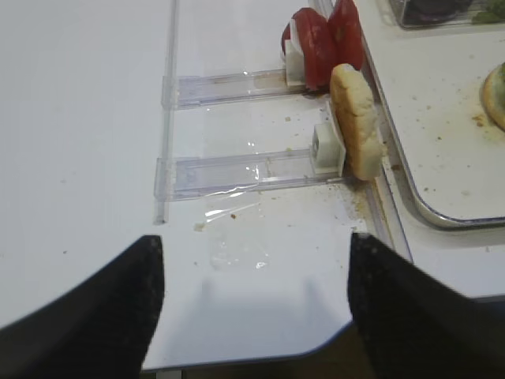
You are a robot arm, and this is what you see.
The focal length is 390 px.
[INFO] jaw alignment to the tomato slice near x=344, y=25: Right 8.0 cm and up 6.4 cm.
